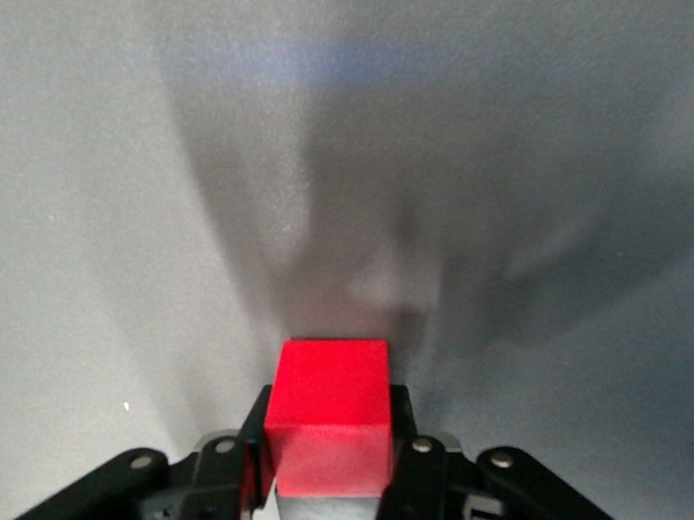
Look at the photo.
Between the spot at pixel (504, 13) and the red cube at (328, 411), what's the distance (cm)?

It comes to 10.9 cm.

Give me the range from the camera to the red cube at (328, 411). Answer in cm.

Its depth is about 12.7 cm.

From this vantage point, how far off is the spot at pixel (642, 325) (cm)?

About 13.7 cm from the camera.

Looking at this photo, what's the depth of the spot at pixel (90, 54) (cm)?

Depth: 11.1 cm.

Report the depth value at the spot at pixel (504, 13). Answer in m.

Roughly 0.097 m.

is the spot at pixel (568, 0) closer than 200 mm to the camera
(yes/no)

yes

